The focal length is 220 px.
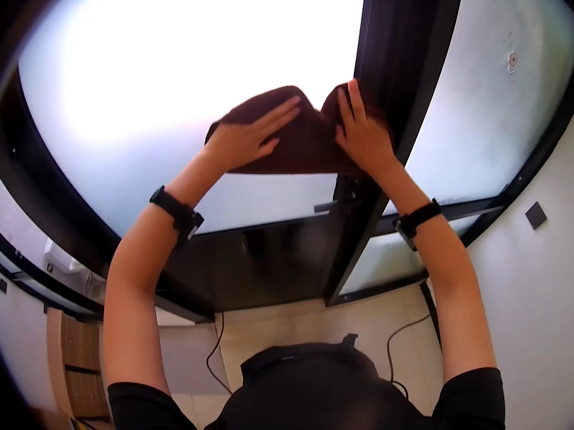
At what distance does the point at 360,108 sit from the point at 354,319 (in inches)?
48.64

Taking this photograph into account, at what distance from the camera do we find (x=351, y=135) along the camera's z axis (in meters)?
0.32

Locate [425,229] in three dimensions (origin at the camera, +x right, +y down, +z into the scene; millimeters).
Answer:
(196, 20, 268)

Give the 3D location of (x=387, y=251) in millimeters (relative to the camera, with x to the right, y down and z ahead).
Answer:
(488, 177, 980)

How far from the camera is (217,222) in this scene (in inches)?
21.18

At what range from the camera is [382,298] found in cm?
129.9

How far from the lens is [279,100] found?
11.46 inches

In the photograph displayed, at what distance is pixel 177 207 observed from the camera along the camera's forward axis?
0.851 feet

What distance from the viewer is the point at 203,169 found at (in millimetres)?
291

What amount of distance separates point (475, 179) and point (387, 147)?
22.67 inches

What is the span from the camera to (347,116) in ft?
1.01

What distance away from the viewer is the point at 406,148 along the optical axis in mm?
324

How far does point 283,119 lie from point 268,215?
0.905ft

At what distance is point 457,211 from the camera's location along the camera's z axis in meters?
0.60

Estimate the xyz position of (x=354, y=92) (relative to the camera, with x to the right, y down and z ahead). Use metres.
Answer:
(0.092, -0.180, 0.273)
